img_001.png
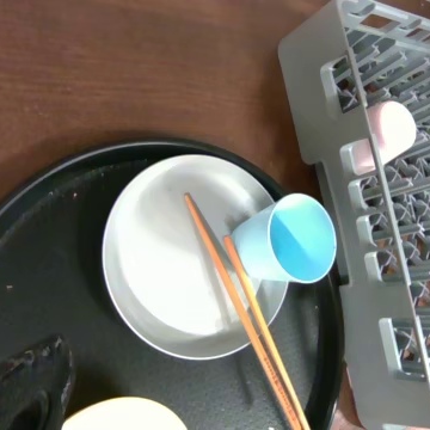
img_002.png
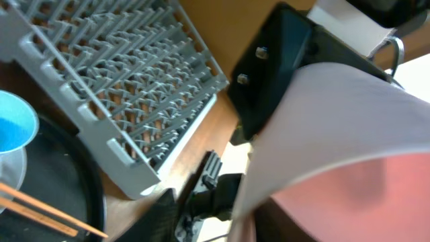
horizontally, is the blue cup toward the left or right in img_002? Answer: left
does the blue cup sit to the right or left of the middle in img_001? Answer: right
